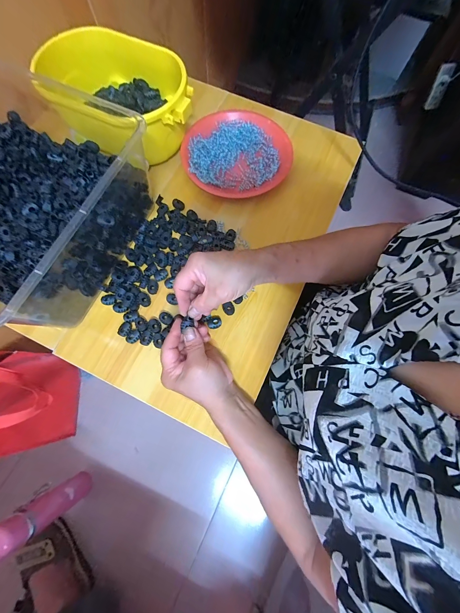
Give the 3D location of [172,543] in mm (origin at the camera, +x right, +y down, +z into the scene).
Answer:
(-164, 683, 709)

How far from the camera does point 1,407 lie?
532 millimetres

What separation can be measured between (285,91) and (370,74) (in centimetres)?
35.2

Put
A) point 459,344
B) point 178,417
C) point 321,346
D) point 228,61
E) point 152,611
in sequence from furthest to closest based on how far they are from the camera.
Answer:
point 228,61
point 152,611
point 178,417
point 321,346
point 459,344

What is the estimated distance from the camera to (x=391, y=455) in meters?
0.175

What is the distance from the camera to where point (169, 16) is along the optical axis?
2.538 ft

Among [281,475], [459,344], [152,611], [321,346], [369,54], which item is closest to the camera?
[459,344]

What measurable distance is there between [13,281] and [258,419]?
38.3 centimetres

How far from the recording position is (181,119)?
15.24 inches

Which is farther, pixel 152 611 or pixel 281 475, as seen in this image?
pixel 152 611

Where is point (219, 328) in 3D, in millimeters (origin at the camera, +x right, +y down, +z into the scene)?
(-16, 33, 373)

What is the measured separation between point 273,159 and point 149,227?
10.30 inches

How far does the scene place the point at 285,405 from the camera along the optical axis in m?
0.345

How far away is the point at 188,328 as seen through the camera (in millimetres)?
312

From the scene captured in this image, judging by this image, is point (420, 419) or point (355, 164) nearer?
point (420, 419)

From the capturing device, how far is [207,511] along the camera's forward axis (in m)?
0.743

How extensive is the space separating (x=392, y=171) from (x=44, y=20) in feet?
5.505

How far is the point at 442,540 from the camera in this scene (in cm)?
13.3

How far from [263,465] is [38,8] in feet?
2.663

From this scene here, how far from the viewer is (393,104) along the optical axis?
1.199 m

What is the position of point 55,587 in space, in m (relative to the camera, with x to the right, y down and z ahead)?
(-0.431, 0.695, 0.609)

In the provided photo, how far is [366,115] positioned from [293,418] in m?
1.525

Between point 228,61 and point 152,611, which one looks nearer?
point 152,611
